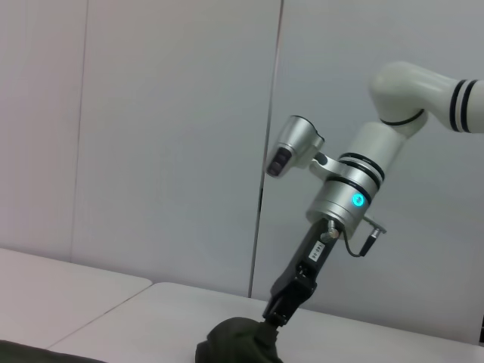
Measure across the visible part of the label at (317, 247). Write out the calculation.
Physical span ~ 2.3 cm
Edges: (312, 259), (321, 242)
Apparent span = sqrt((321 - 312)**2 + (259 - 242)**2) = 19 px
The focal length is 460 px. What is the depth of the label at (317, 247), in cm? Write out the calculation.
Depth = focal length * physical span / apparent span = 460 * 2.3 / 19 = 55.7 cm
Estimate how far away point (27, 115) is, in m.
0.96
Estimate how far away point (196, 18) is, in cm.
85.0
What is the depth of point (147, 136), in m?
0.89
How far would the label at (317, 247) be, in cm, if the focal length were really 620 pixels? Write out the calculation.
Depth = focal length * physical span / apparent span = 620 * 2.3 / 19 = 75.1 cm
